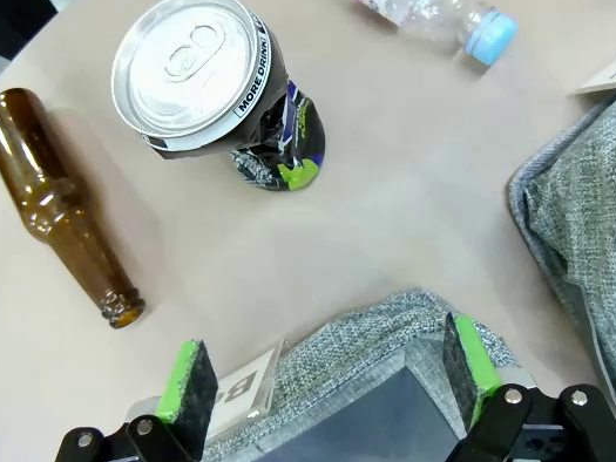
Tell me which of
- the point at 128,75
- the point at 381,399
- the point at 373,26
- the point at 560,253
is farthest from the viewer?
the point at 373,26

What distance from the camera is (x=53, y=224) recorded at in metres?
0.229

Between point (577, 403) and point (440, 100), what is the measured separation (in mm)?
201

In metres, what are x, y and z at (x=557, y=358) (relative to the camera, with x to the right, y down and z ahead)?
(0.149, 0.076, 0.216)

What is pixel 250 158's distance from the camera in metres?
0.220

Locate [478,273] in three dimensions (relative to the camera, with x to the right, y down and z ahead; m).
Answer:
(0.097, 0.025, 0.229)

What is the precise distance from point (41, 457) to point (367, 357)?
300 millimetres

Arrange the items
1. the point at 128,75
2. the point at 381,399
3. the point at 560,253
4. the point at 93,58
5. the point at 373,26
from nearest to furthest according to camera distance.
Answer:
the point at 128,75 → the point at 560,253 → the point at 381,399 → the point at 373,26 → the point at 93,58

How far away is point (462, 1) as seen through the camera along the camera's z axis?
0.680 ft

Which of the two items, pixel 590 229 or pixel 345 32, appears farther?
pixel 345 32

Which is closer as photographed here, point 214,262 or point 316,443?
point 316,443

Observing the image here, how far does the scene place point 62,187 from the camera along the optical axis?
233mm

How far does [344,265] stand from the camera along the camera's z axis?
0.242 meters

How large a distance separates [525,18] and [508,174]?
11.3cm

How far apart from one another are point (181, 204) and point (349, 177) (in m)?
0.106

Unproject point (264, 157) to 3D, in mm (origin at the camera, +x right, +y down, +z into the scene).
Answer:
(-21, -35, 202)

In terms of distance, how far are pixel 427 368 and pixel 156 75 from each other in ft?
0.630

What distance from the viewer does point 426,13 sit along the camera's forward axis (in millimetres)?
213

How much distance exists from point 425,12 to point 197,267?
0.203 meters

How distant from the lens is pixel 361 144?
24.6 centimetres

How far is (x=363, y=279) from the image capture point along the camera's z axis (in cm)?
24.0

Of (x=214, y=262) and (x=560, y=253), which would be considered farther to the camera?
(x=214, y=262)

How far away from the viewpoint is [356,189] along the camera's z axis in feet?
0.802
